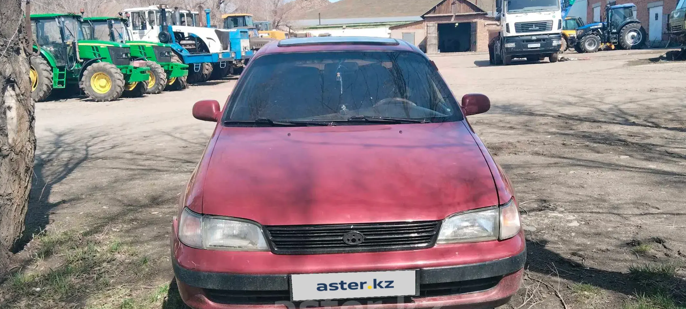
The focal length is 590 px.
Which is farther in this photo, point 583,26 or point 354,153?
point 583,26

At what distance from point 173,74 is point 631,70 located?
1361 cm

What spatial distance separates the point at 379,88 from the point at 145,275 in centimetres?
183

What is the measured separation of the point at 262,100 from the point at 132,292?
134 centimetres

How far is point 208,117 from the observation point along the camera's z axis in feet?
12.8

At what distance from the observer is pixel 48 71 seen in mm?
14457

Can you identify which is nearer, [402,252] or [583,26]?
[402,252]

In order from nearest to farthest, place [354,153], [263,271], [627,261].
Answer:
[263,271], [354,153], [627,261]

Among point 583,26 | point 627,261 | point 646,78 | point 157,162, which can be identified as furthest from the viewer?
point 583,26

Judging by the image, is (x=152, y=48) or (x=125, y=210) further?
(x=152, y=48)

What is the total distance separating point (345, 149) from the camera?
9.50 ft

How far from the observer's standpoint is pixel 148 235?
4291 millimetres

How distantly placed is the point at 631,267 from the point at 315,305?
2013 millimetres

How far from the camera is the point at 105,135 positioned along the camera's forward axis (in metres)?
9.34

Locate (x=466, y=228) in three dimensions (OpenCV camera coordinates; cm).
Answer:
(52, 31, 248)

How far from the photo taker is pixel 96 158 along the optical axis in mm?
7395

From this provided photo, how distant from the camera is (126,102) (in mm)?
14736

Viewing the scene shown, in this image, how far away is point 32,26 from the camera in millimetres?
15931

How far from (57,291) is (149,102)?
1197 cm

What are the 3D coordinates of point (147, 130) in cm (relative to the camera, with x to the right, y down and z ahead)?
(-320, -40, 975)

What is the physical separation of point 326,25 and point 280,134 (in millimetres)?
65349

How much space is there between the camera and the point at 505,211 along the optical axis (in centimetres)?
254

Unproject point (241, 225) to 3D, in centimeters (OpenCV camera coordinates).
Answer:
(-42, 29, 246)
